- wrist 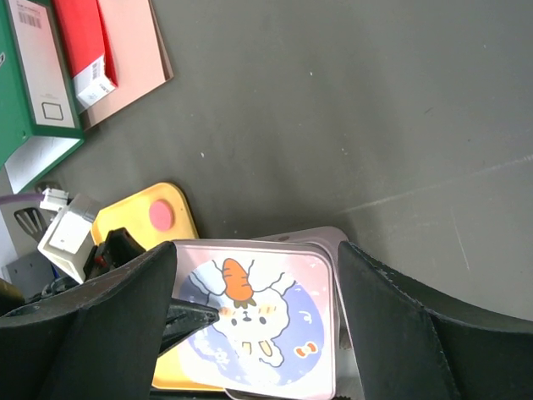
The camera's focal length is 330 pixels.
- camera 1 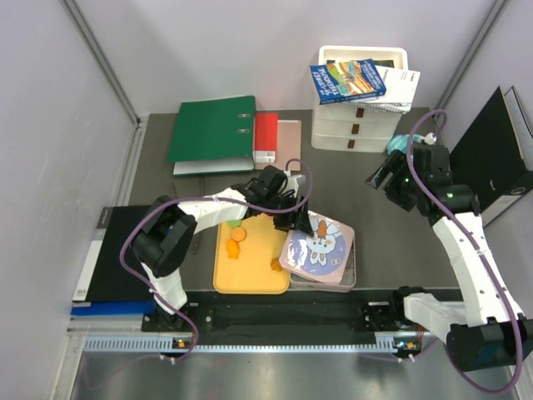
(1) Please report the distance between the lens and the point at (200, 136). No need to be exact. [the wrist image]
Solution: 42cm
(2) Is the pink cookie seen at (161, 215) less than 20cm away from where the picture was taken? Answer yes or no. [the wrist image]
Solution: no
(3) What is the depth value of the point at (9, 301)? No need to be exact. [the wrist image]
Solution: 26cm
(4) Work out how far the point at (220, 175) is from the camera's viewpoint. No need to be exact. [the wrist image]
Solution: 41cm
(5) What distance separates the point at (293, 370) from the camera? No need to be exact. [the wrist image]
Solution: 34cm
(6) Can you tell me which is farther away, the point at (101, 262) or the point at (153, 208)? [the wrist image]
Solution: the point at (153, 208)
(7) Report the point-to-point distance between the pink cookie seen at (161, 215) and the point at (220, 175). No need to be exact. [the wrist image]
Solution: 12cm
